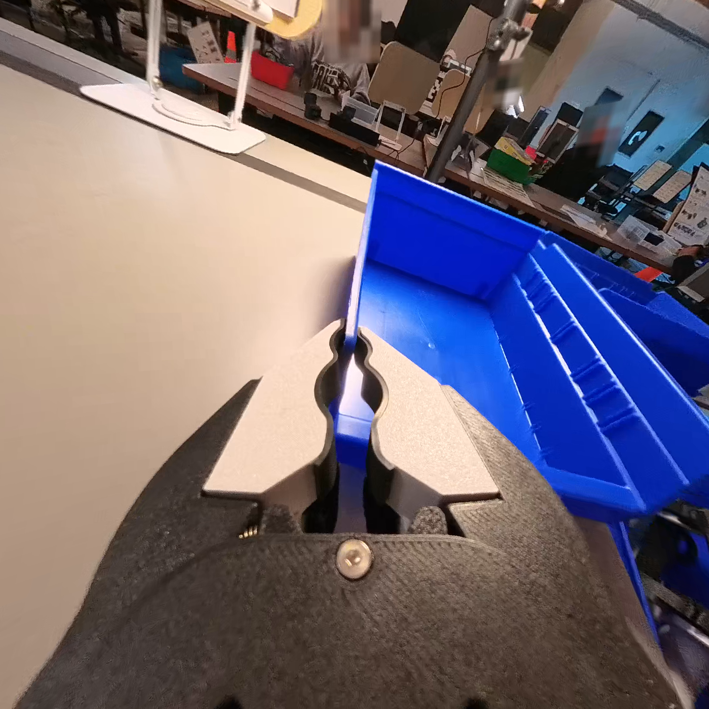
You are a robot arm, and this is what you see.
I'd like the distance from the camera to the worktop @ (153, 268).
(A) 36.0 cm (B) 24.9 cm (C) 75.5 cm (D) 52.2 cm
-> (B) 24.9 cm
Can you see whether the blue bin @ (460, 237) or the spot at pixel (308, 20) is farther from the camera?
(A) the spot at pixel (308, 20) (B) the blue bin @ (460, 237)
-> (A) the spot at pixel (308, 20)
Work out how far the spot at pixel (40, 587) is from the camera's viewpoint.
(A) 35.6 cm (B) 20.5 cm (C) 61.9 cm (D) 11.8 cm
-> (D) 11.8 cm
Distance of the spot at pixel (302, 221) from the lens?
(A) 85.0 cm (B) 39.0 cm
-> (B) 39.0 cm
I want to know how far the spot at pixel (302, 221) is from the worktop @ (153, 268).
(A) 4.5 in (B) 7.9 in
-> (B) 7.9 in
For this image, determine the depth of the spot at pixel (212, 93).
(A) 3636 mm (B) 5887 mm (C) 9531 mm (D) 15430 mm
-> (A) 3636 mm
